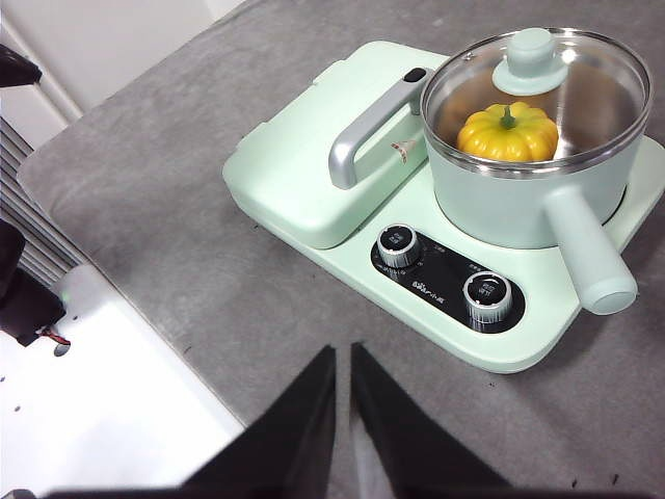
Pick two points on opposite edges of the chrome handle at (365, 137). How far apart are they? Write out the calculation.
Actual size ≈ 13.2 cm
Opposite edges: (330, 177), (428, 69)
Apparent size = √((428 - 330)² + (177 - 69)²) = 146 px
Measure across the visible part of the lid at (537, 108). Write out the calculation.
Actual size ≈ 10.3 cm
Opposite edges: (537, 28), (537, 175)
Apparent size = 175 - 28 = 147 px
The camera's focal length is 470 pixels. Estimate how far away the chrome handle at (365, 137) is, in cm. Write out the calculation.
Depth = focal length × actual size / apparent size = 470 × 13.2 / 146 = 42.5 cm
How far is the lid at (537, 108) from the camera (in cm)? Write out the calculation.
Depth = focal length × actual size / apparent size = 470 × 10.3 / 147 = 32.9 cm
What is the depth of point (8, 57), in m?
0.355
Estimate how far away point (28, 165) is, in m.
0.759
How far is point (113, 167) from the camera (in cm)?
69.1
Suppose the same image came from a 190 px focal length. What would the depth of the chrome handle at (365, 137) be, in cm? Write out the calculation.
Depth = focal length × actual size / apparent size = 190 × 13.2 / 146 = 17.2 cm
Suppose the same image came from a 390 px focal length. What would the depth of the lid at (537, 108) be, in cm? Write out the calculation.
Depth = focal length × actual size / apparent size = 390 × 10.3 / 147 = 27.3 cm
